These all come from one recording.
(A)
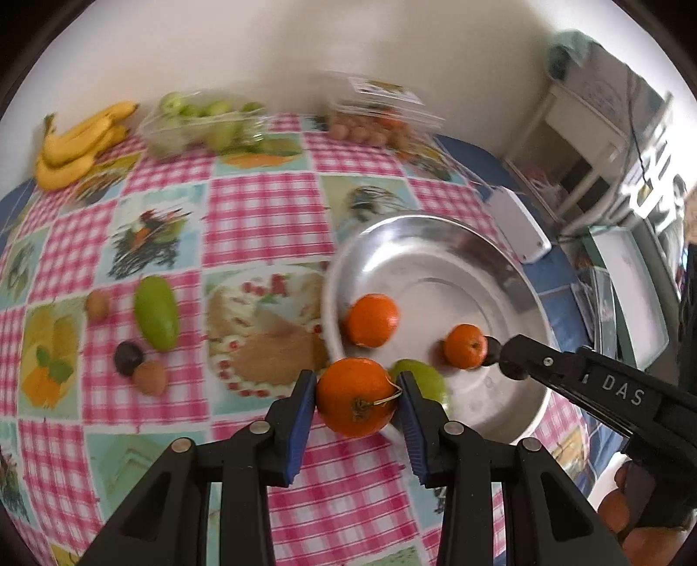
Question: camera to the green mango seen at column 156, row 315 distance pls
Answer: 14.3 centimetres

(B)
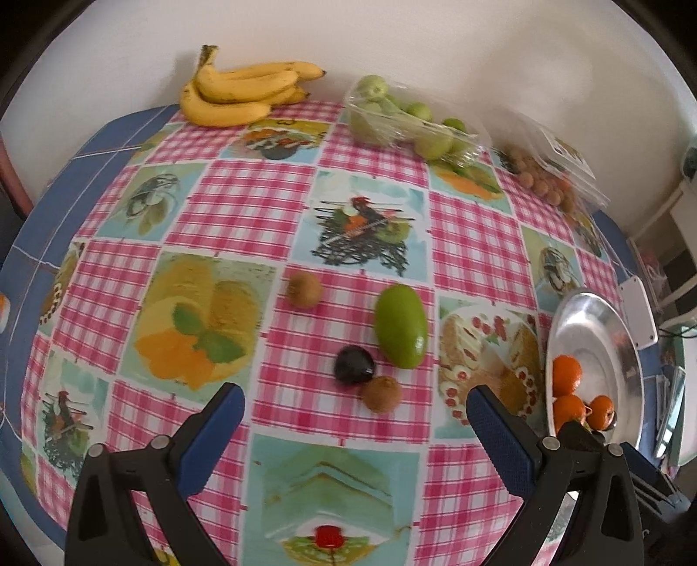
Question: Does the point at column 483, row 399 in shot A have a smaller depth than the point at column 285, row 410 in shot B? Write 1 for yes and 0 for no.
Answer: 0

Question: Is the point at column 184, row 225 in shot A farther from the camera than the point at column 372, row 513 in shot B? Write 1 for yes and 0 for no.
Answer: 1

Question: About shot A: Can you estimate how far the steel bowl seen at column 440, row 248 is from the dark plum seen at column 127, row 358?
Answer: 29.4 centimetres

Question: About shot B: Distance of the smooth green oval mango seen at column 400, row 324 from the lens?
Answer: 16.4 centimetres

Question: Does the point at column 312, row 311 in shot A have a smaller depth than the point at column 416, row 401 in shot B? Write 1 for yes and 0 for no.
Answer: 0

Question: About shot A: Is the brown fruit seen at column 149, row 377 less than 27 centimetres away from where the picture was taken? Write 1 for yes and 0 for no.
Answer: 1

